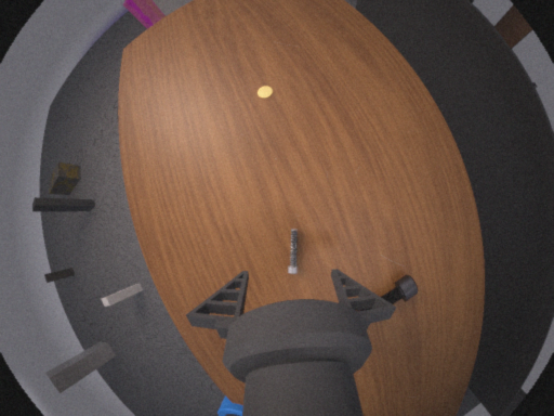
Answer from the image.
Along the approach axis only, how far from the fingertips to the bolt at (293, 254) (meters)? 0.071 m
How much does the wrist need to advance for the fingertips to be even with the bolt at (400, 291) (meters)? 0.022 m
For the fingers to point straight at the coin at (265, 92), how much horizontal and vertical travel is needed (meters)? left: 0.025 m / up: 0.161 m
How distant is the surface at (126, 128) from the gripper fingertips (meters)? 0.389 m
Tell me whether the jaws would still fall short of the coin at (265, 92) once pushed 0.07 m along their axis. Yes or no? yes
